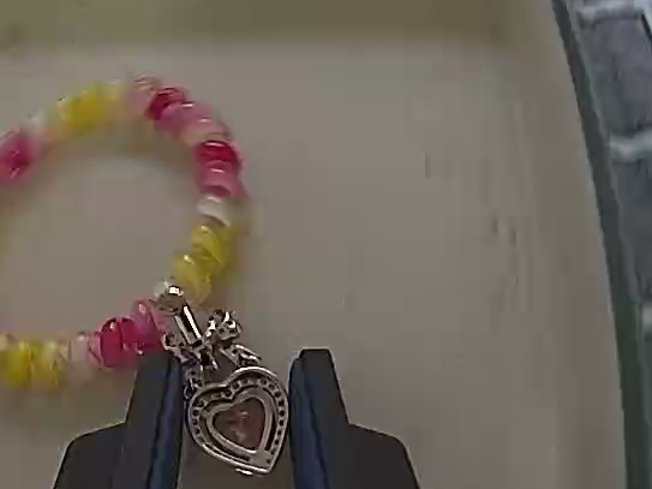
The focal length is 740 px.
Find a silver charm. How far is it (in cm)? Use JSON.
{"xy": [233, 398], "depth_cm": 12.6}
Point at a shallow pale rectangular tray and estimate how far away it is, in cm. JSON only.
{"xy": [353, 1], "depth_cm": 17.6}
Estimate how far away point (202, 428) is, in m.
0.126
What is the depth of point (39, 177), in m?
0.165
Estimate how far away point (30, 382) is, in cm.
14.1
